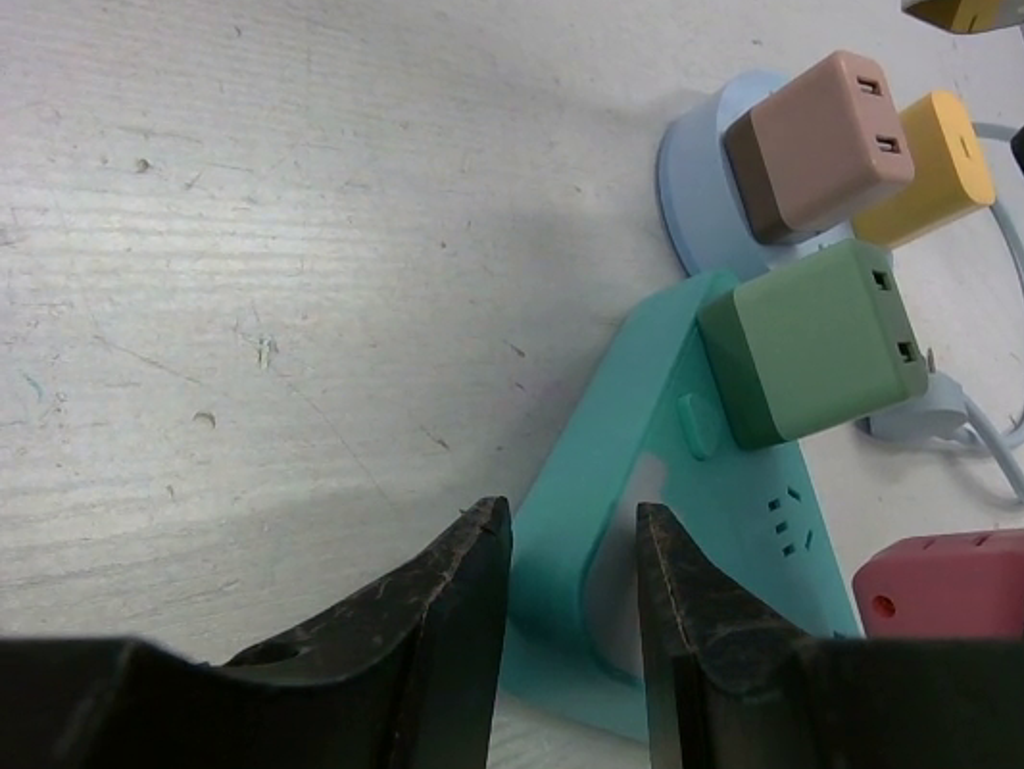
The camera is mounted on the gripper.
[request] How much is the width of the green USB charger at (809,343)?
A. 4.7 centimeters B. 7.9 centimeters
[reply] A.
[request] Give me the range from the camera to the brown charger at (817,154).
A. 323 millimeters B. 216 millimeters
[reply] B.
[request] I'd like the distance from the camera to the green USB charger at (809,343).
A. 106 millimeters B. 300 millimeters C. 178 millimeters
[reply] C.
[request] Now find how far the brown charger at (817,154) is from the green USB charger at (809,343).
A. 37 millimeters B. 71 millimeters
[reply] B.
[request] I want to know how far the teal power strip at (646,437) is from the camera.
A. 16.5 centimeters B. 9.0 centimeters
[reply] A.
